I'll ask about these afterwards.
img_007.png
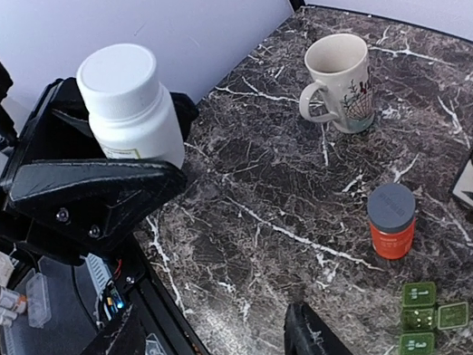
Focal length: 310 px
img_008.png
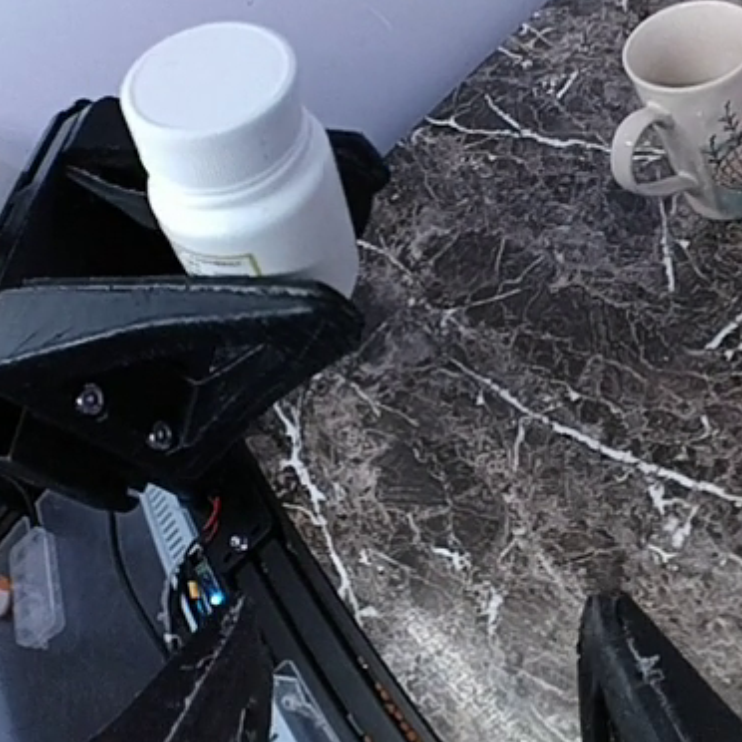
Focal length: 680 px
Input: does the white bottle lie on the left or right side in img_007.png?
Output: Left.
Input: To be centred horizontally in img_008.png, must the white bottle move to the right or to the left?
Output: Right.
